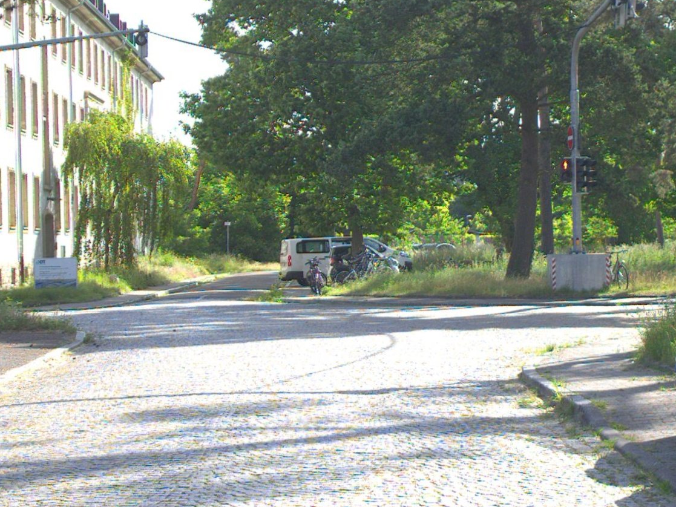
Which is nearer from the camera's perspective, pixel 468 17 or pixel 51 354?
pixel 51 354

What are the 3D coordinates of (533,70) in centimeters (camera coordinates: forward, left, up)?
(5624, -530, 493)

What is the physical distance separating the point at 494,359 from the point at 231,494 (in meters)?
14.8

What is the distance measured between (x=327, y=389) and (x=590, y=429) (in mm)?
4748

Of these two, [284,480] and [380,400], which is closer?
[284,480]

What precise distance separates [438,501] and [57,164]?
218ft

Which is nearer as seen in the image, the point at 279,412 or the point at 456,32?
the point at 279,412

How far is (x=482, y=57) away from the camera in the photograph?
179 feet

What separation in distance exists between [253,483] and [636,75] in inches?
1681

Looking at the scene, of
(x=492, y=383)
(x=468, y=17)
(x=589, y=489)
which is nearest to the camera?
(x=589, y=489)

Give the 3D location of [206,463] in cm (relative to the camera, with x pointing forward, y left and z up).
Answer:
(1424, 91, -143)

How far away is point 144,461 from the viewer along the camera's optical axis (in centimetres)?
1440

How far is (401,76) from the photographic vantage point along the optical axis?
189ft

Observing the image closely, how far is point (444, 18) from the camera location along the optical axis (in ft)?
196

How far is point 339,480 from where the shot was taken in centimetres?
1316

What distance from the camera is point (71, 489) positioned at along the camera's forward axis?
12.7 meters

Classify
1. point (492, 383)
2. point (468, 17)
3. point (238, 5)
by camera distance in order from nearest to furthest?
1. point (492, 383)
2. point (468, 17)
3. point (238, 5)

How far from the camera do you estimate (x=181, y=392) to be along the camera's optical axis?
2123 cm

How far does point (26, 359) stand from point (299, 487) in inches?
624

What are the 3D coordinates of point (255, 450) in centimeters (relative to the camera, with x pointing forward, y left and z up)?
(1515, 61, -143)

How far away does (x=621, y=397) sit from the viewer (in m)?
18.8

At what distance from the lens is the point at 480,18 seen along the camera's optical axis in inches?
2298

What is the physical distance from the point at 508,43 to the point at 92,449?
139ft
